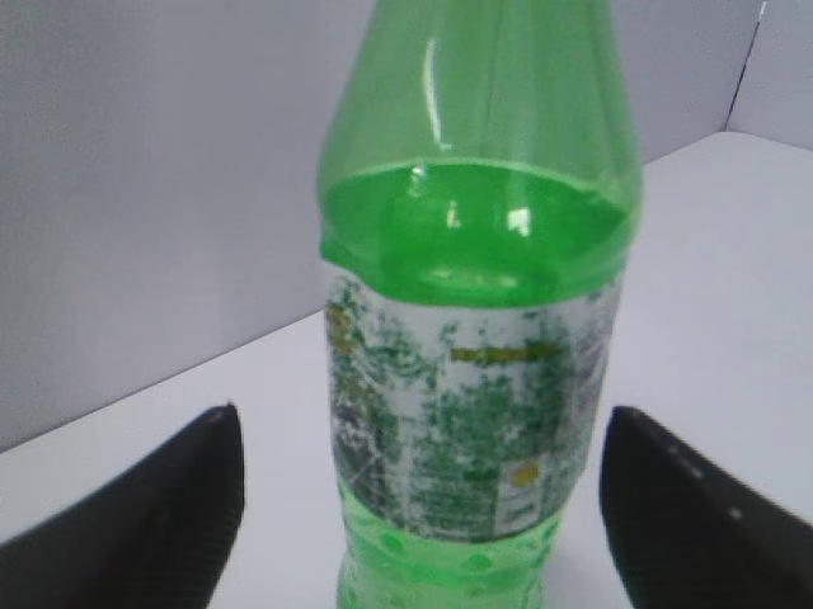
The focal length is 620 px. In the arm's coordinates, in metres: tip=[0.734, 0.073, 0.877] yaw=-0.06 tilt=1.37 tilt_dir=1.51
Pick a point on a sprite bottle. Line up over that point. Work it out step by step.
Sprite bottle: at (473, 319)
Spot straight below the gripper: (418, 448)
Error right in the image ~ 0.010 m
Error up in the image ~ 0.000 m
Image right, in the arm's axes = (cos(yaw), sin(yaw)) = (cos(-0.06), sin(-0.06)) = (0.998, -0.060)
Image up, in the arm's axes = (-sin(yaw), cos(yaw)) = (0.060, 0.998)
Move = error right * image right + error up * image up = 0.010 * (0.998, -0.060) + 0.000 * (0.060, 0.998) = (0.010, -0.001) m
New position = tip + move = (0.734, 0.073) + (0.010, -0.001) = (0.744, 0.072) m
Length of the move = sqrt(0.010**2 + (-0.001)**2) = 0.010 m
Lined up already (within 0.02 m)? 0.010 < 0.02, so yes
